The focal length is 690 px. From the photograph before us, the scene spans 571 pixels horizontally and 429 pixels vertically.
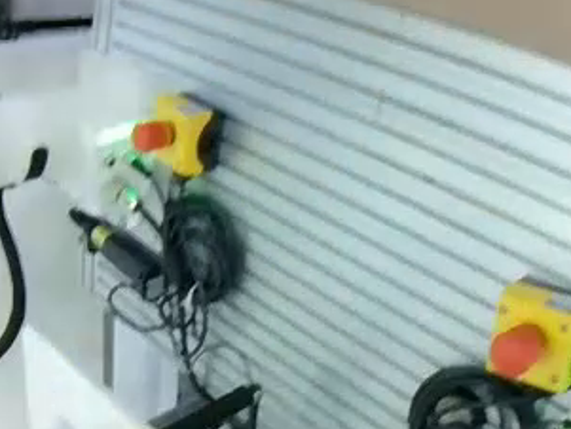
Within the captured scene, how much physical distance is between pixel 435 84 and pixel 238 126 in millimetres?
279

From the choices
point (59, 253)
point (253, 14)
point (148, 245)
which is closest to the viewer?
point (253, 14)

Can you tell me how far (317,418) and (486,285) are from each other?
12.49 inches

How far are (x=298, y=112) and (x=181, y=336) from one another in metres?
0.377

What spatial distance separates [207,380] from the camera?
987 millimetres

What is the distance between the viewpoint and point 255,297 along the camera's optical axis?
87.8 centimetres

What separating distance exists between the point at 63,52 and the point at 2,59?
120 millimetres

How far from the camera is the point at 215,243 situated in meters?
0.873

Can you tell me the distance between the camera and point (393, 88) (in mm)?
669

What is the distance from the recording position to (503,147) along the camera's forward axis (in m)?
0.601

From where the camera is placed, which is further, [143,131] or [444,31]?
[143,131]

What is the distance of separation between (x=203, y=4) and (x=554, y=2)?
51.7cm

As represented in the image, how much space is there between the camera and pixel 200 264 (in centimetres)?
89.8

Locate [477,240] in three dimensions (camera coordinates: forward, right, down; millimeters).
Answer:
(642, 182, 24)

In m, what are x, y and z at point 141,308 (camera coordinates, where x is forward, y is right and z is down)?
(1.040, -0.223, 0.142)

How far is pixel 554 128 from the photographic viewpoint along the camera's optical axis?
1.848 ft

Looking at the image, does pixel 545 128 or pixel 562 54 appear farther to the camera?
pixel 545 128

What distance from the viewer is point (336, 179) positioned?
0.745 m

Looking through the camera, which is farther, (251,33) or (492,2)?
(251,33)

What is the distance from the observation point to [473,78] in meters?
0.607

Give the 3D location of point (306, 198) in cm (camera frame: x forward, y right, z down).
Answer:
(78.0, 2.3, -1.8)

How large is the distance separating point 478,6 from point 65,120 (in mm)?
576

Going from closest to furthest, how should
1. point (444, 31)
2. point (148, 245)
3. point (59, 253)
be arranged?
point (444, 31), point (148, 245), point (59, 253)
